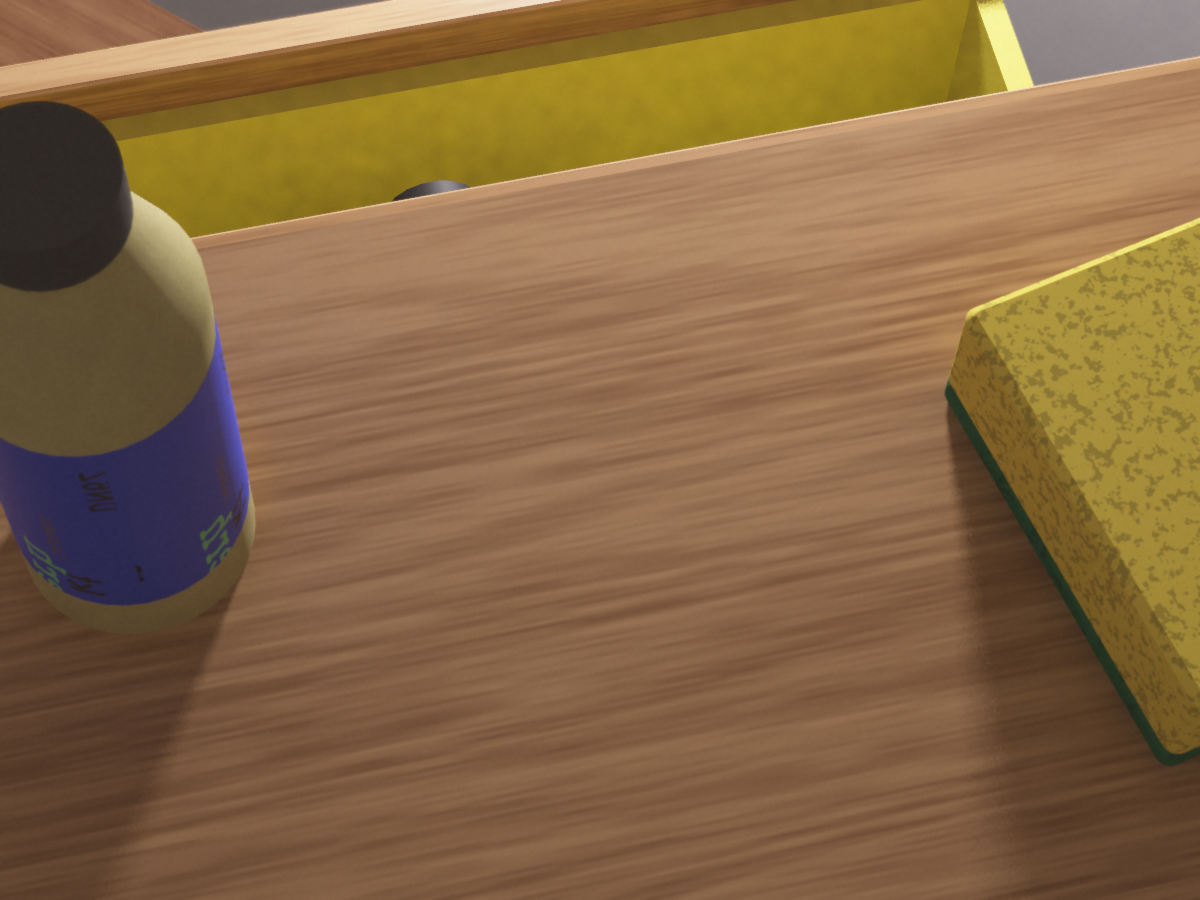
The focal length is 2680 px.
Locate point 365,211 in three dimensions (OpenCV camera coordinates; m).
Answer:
(-0.054, -0.055, 0.624)

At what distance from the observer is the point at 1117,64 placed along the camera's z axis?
1364 mm

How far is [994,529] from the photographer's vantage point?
57.6 centimetres

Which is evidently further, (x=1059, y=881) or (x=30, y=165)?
(x=1059, y=881)

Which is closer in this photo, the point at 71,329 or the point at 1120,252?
the point at 71,329

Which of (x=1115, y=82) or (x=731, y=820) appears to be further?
(x=1115, y=82)

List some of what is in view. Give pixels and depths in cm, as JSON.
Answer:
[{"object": "bottle", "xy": [110, 388], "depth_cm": 47.3}]

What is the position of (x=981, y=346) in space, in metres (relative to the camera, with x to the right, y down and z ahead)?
(0.079, -0.021, 0.557)

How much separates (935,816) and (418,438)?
13.7 centimetres

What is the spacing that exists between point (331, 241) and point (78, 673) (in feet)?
0.379

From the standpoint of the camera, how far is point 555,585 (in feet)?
1.861

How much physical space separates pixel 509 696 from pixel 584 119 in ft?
1.060

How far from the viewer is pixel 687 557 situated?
0.571 m

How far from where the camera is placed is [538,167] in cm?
85.7

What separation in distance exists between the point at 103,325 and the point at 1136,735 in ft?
0.757

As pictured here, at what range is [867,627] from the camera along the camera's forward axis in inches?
22.22

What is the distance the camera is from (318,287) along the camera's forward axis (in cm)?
59.9

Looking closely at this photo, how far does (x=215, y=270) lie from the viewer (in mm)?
600
